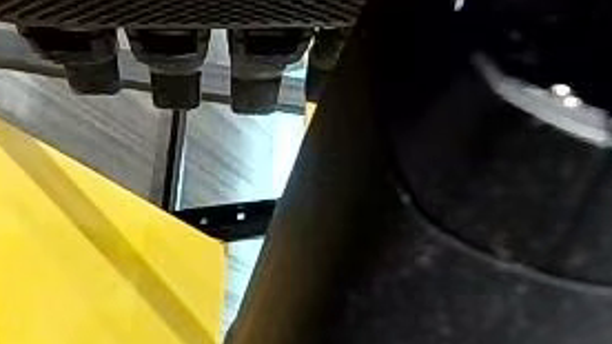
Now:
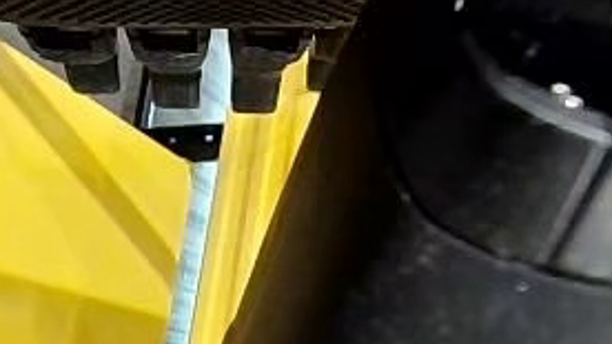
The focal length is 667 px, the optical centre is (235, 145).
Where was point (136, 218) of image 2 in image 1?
[175, 307]
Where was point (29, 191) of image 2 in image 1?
[69, 288]
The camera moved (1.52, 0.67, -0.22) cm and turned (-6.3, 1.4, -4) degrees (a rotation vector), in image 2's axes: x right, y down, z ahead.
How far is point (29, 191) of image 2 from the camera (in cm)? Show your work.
Same point in image 1: (69, 288)
Lens distortion: small
Corrected for the turn = (69, 288) rotated by (6.3, -1.4, 4) degrees = (47, 201)
Parallax in x = 47 − 29 = 18 px
Pixels from centre = 47 − 235 = -188 px
Depth = (focal length × move right − pixels from centre × move ahead) / parallax = (667 × 1.52 − (-188) × (-0.22)) / 18 = (1013.84 − 41.36) / 18 = 972.48 / 18 = 54.0 cm
